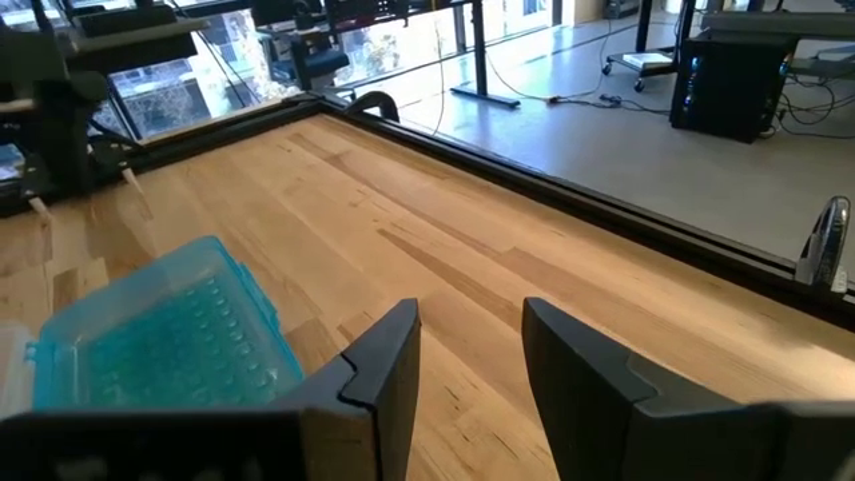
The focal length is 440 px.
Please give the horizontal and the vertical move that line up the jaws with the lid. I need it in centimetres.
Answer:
left 28.2 and down 11.7
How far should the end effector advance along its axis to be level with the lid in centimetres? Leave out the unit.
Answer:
13.6
